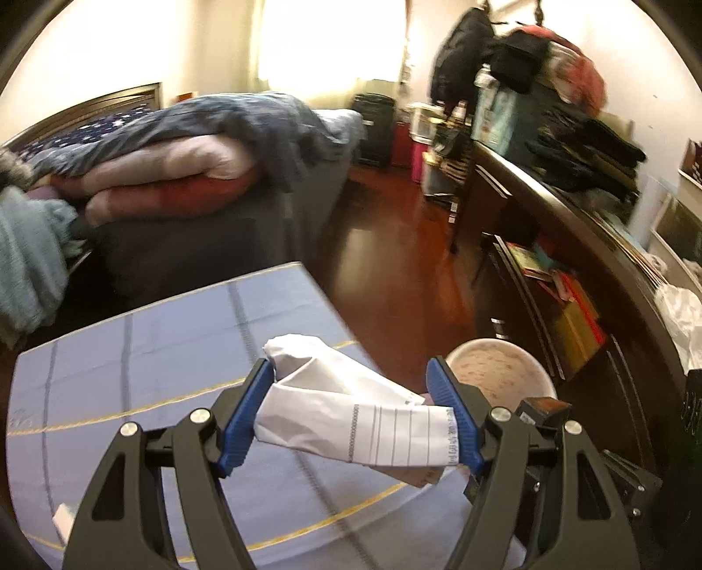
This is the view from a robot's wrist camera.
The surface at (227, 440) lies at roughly 6.1 cm from the camera.
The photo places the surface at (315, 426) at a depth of 7.8 cm.
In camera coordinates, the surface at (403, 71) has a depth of 208.9 cm.
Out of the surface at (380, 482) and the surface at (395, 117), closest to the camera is the surface at (380, 482).
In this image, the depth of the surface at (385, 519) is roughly 15.8 cm.
